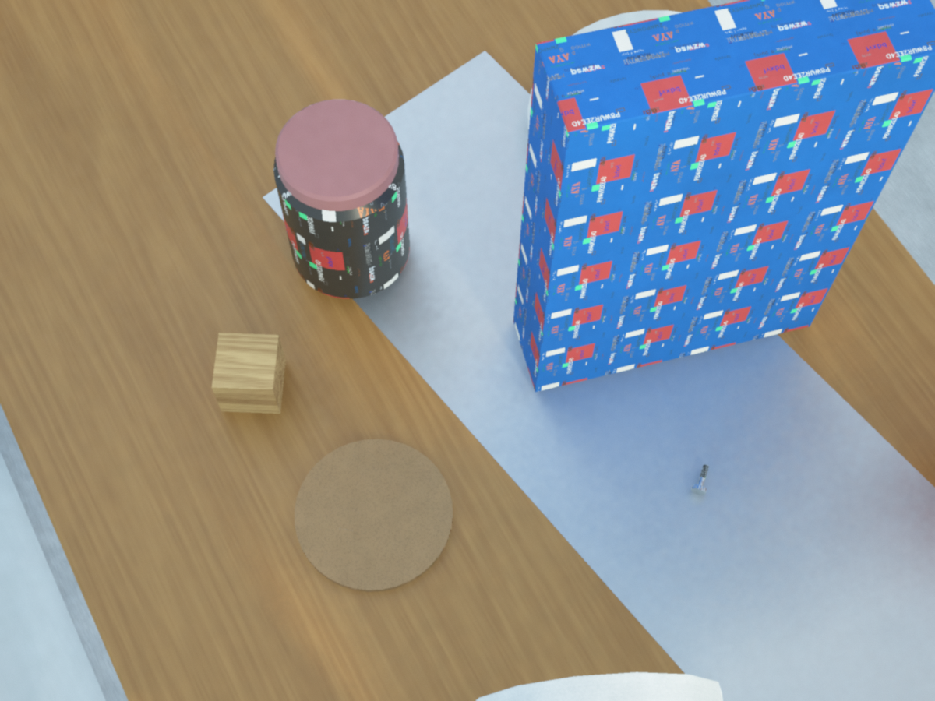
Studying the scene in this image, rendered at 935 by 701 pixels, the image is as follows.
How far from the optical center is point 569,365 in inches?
33.46

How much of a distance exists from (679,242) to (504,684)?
0.929ft

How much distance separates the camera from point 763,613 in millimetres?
812

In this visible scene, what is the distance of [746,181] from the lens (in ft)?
2.278

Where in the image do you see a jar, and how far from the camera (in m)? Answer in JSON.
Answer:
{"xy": [343, 198], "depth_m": 0.793}

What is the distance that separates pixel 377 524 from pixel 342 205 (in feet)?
0.660

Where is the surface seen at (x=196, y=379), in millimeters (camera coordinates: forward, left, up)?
(878, 180, -19)

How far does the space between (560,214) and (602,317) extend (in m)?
0.137

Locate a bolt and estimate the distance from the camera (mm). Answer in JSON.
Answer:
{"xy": [700, 483], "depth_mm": 841}

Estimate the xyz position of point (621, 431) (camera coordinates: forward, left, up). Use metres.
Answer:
(0.864, -0.101, -0.053)

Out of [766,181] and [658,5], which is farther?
[658,5]

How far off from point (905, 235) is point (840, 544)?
4.207ft

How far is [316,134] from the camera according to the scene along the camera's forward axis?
812 mm

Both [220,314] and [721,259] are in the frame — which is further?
[220,314]

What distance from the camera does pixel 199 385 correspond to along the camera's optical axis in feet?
2.877

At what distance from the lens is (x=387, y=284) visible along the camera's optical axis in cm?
90.0

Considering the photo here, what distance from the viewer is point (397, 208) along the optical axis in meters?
0.835

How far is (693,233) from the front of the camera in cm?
73.1

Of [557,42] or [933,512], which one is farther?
[933,512]
